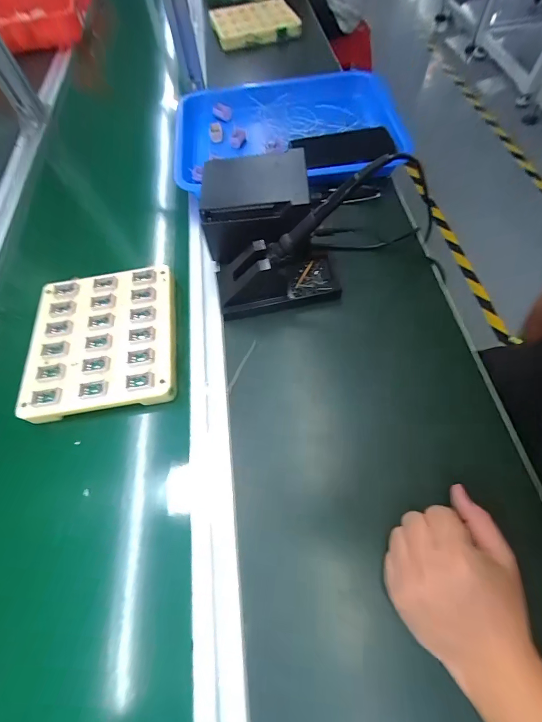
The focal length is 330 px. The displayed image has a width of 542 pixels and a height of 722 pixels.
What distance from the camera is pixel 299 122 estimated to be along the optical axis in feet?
1.896

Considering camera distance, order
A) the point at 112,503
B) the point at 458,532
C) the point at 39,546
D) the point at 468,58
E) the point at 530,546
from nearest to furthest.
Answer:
the point at 458,532
the point at 530,546
the point at 39,546
the point at 112,503
the point at 468,58

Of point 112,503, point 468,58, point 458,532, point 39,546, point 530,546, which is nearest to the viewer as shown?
point 458,532

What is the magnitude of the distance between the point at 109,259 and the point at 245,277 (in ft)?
2.734

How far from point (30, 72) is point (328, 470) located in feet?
3.866

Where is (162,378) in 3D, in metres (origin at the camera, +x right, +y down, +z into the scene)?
(-0.127, 0.021, 0.381)

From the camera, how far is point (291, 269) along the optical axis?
1.444 feet

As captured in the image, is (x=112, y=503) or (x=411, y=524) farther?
(x=112, y=503)

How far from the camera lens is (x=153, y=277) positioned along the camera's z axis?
445mm

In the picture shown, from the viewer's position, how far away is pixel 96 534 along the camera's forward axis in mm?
788

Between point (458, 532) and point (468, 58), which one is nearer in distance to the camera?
point (458, 532)

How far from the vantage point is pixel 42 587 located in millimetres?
690

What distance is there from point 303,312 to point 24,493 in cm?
75.8

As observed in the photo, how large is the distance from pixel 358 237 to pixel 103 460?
31.11 inches

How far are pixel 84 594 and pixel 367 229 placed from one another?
930mm

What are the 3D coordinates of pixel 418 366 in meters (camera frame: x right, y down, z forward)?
(0.197, 0.008, 0.433)

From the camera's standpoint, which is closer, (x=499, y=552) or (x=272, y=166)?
(x=499, y=552)

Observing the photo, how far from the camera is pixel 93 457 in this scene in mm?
816

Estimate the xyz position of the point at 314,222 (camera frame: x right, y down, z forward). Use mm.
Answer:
(47, -150, 350)

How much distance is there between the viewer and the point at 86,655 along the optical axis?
2.206 ft

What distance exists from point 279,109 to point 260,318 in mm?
456

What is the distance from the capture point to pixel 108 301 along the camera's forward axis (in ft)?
1.424

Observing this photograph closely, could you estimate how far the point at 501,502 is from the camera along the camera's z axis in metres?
0.420
